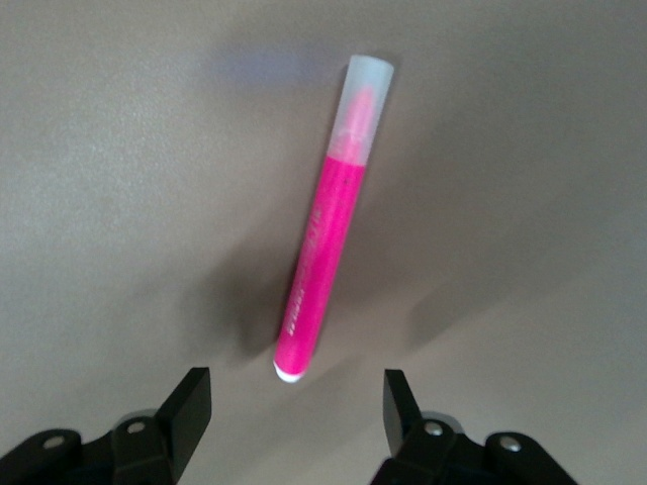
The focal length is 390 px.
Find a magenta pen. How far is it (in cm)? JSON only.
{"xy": [369, 75], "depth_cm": 13.7}
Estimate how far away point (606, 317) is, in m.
0.190
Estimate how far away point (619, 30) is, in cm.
14.6
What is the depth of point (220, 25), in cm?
13.4
